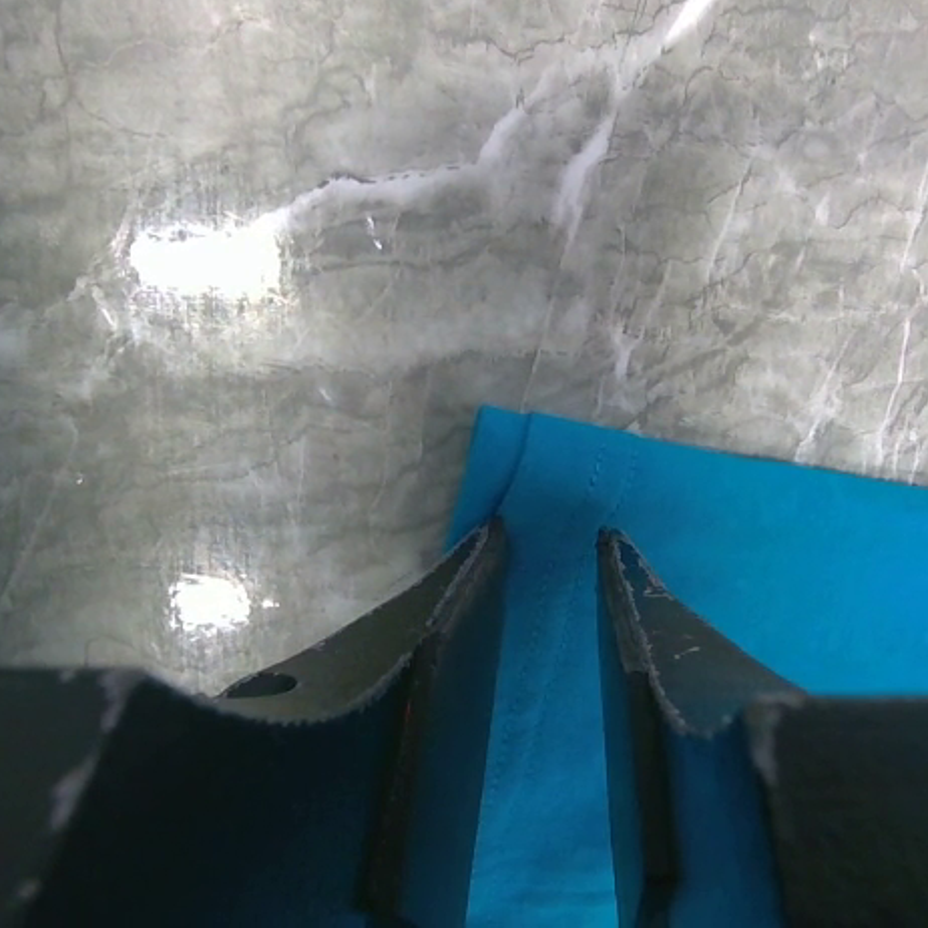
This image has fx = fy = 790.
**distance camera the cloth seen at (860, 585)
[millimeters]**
177 mm

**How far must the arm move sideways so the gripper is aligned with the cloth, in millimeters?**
right: 69 mm

